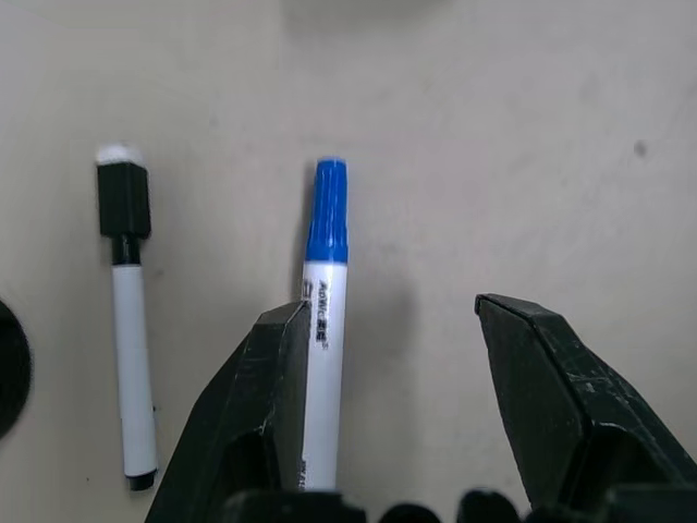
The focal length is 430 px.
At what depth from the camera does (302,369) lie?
3.93 inches

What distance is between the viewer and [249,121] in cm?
14.0

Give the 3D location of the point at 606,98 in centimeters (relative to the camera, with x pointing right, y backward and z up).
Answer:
(8.1, -13.3, 5.2)

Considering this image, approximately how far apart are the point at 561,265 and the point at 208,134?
0.120 meters

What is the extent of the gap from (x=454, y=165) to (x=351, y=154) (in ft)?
0.108

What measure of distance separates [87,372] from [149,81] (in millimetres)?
100

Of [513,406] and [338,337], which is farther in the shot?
[338,337]

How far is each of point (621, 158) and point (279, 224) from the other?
0.359 ft

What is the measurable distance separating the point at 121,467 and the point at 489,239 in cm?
14.2

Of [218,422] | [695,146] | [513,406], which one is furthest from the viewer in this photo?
[695,146]

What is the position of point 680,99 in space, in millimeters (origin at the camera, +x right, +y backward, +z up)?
(103, -131, 51)

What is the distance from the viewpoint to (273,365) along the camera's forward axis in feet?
0.239

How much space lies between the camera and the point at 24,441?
145 mm

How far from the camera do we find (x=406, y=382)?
0.135 m

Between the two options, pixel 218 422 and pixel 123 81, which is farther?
pixel 123 81

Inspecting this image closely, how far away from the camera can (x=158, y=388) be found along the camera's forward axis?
14.1 cm

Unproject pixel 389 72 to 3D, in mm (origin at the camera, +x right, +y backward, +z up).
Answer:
(13, -136, 61)

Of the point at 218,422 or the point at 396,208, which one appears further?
the point at 396,208

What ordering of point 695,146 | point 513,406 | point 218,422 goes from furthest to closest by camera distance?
point 695,146
point 513,406
point 218,422

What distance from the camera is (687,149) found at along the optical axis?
0.131m

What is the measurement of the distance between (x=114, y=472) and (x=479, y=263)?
0.138 meters

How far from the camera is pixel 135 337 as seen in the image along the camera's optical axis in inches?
5.46

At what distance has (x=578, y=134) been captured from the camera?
13.3 cm
